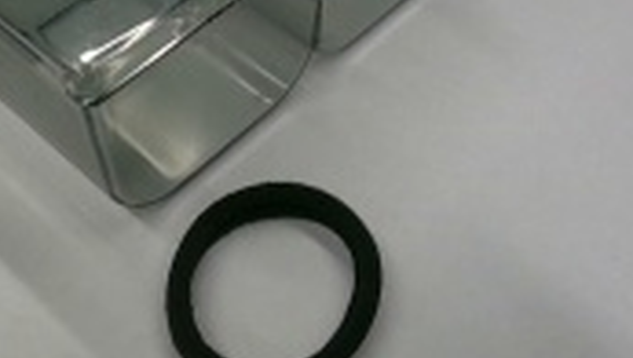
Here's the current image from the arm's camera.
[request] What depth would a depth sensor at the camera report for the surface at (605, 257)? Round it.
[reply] 17cm
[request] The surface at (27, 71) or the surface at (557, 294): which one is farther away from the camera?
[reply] The surface at (557, 294)
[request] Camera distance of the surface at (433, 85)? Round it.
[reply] 20cm
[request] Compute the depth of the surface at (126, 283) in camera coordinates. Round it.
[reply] 16cm
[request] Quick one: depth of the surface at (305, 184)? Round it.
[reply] 18cm
